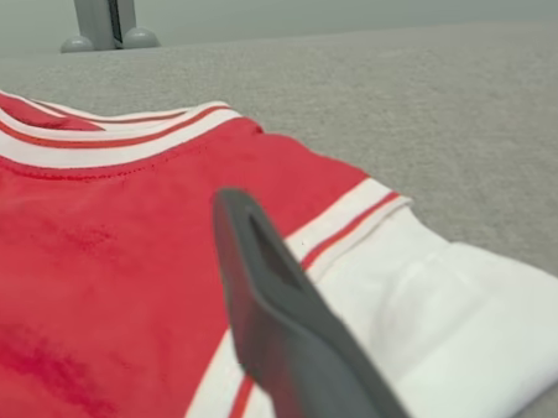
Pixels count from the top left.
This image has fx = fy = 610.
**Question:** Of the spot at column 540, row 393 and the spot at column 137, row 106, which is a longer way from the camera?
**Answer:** The spot at column 137, row 106

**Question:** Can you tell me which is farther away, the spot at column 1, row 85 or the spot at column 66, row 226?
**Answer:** The spot at column 1, row 85

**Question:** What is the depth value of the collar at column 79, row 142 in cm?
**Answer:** 24.5 cm

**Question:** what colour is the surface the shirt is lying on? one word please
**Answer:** grey

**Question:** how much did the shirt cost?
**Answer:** i can't tell the shirt's price from a photo.

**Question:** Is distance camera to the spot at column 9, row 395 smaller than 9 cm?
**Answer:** No

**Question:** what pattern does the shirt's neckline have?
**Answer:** red and white stripes

